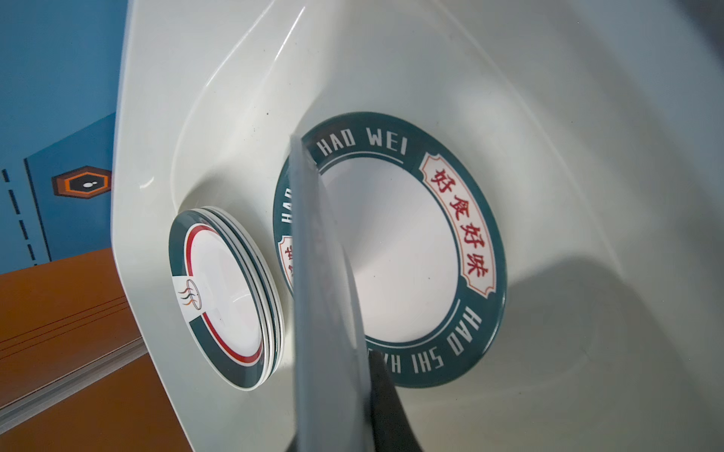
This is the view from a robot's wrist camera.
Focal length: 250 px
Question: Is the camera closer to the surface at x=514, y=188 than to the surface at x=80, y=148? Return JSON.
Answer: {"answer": true}

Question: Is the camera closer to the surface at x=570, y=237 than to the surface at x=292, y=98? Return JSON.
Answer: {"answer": true}

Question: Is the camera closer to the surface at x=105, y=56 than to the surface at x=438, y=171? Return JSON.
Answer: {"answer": false}

